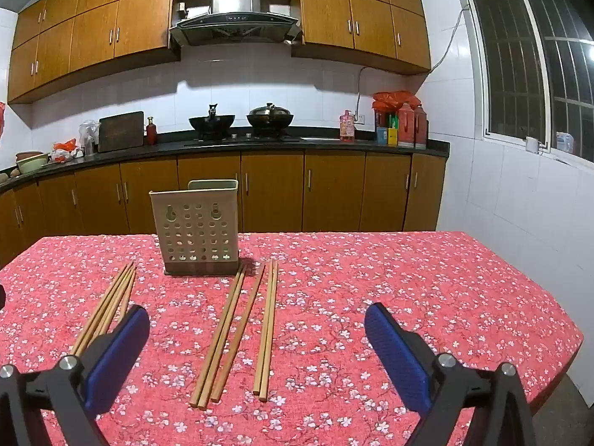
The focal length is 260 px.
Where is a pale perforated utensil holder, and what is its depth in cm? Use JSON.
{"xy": [197, 220], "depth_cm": 37.5}
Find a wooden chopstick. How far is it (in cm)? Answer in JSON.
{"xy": [220, 381], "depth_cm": 22.5}
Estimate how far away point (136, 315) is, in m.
0.096
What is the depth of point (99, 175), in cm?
138.4
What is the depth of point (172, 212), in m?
0.369
